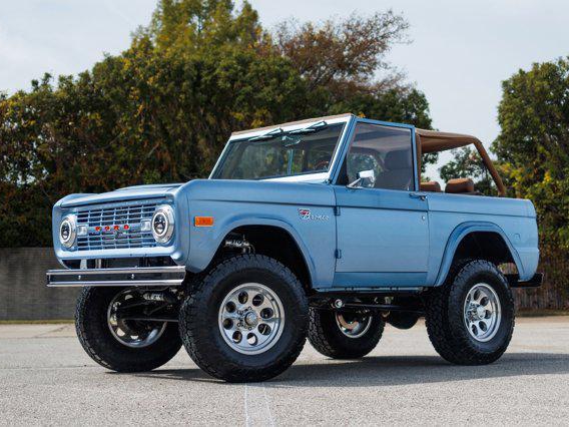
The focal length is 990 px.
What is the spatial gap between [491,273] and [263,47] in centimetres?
2632

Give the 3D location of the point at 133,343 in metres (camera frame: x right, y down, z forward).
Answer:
(-1.43, 1.23, 9.39)

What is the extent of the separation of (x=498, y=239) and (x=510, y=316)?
862mm

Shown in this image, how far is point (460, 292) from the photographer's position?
9.71 m

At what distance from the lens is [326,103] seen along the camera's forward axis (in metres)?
31.0

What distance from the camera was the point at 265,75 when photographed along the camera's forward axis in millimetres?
28524

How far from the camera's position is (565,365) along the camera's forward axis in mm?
9616

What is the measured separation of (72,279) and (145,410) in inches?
86.6

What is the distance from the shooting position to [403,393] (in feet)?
24.5

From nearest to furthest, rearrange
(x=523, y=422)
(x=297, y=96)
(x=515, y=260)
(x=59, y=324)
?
(x=523, y=422) < (x=515, y=260) < (x=59, y=324) < (x=297, y=96)

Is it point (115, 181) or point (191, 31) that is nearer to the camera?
point (115, 181)

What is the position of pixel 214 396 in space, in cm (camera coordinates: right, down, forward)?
(-51, 135, 728)

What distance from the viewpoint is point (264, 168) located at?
9.97m

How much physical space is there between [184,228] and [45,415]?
6.31 feet

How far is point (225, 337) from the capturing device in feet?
26.0

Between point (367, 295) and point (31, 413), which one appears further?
point (367, 295)

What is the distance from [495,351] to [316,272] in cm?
244

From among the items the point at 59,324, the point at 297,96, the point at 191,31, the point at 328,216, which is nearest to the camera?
the point at 328,216

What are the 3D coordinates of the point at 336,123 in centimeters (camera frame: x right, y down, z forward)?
(50, -87, 955)

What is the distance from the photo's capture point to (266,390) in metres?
7.64

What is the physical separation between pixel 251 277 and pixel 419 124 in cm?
2477

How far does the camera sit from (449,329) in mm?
9583
